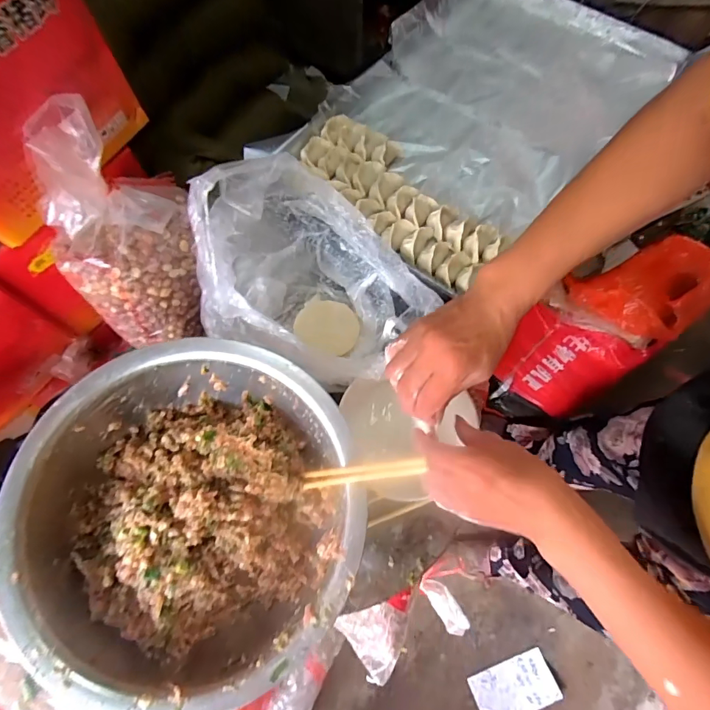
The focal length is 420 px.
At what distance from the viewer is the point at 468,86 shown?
2.208ft

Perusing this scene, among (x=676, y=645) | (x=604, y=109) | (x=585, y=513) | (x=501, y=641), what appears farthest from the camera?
(x=501, y=641)

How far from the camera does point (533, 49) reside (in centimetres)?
70.5

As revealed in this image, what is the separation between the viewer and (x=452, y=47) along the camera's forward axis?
28.19 inches

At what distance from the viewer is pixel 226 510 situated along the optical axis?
39.5cm

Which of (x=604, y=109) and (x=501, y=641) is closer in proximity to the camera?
(x=604, y=109)

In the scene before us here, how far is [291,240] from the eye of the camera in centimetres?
57.0

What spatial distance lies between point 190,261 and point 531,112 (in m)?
0.543

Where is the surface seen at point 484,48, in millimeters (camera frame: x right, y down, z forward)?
(210, -498, 717)

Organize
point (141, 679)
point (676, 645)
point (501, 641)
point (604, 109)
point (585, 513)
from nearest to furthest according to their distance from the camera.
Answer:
point (676, 645) → point (585, 513) → point (141, 679) → point (604, 109) → point (501, 641)

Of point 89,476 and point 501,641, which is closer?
point 89,476

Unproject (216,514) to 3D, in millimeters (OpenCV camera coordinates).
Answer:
(-131, 151, 391)

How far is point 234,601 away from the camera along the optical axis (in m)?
0.407

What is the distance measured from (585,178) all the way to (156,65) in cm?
117.9

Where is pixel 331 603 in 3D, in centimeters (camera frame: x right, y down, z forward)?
(-2.0, 21.4, 35.5)

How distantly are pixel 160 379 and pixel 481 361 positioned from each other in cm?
33.0

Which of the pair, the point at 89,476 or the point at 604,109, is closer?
the point at 89,476

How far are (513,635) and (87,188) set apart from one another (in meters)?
1.215

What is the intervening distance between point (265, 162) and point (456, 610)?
26.75 inches

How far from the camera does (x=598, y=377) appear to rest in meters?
0.889

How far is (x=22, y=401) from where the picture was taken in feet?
1.946

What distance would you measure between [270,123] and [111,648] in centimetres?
147.6

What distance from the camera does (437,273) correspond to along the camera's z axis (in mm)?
528
